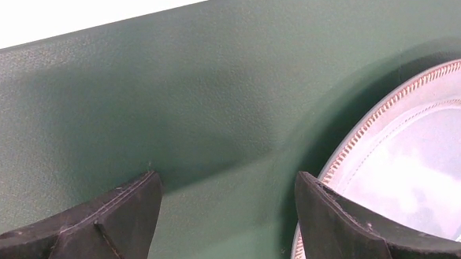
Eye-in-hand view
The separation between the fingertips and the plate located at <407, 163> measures 13.9 cm.
